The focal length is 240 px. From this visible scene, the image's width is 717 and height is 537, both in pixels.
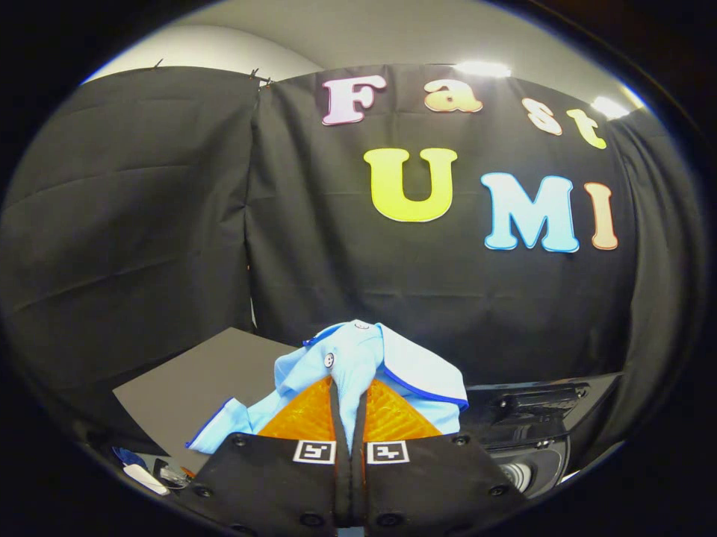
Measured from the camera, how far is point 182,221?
64.0 centimetres

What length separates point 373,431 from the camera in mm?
74

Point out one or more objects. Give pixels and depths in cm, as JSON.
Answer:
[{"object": "light blue garment", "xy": [358, 357], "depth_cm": 12.8}, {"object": "washing machine", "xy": [534, 418], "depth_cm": 23.1}]

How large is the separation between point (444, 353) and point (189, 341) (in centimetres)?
94.5

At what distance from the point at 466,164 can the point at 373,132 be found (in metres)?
0.377

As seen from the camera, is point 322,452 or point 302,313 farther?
point 302,313

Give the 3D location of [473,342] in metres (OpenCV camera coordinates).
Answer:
(0.425, 0.307, 0.788)

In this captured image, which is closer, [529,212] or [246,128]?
[529,212]

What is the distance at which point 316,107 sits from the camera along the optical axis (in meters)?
0.813

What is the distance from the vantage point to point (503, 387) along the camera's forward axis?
0.245 metres

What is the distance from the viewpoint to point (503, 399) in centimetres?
24.6

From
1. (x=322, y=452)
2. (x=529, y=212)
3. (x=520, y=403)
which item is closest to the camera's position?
(x=322, y=452)

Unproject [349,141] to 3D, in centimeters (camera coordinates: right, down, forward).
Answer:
(-3.0, -56.5, 82.6)

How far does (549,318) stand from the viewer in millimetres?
674

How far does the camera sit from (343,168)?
2.772ft

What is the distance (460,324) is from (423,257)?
0.303 metres

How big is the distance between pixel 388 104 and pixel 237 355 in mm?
1074

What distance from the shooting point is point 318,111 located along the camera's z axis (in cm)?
81.6
